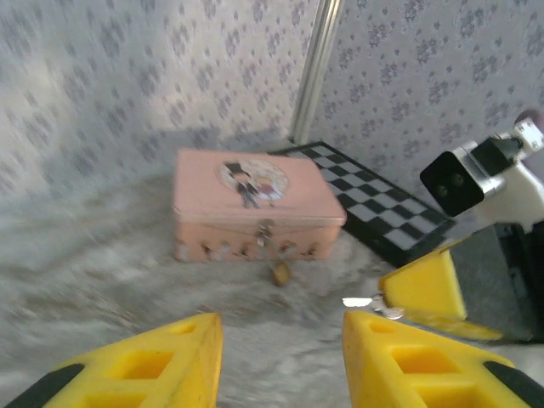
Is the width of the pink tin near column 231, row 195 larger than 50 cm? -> No
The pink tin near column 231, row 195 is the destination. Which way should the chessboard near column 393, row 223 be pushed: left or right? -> Left
